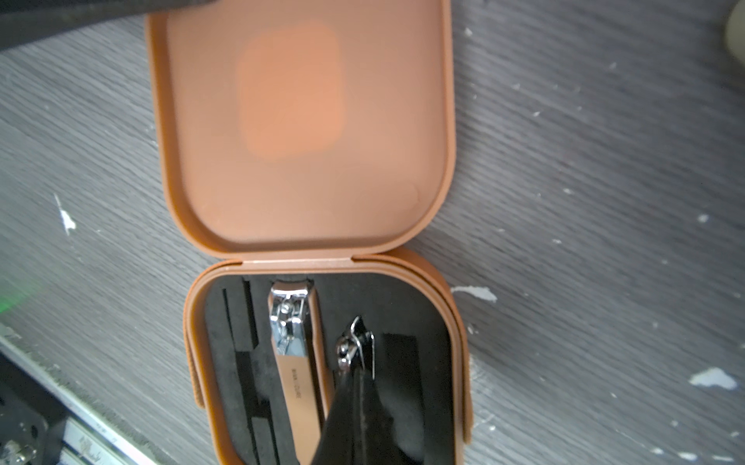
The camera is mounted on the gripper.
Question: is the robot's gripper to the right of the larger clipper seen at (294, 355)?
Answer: yep

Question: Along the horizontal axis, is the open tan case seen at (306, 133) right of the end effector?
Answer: nope

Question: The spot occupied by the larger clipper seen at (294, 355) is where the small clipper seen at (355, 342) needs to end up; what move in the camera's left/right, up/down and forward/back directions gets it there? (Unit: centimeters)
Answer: 2.2 left, 0.7 down and 0.6 forward

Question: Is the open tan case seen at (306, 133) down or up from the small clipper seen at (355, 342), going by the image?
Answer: up

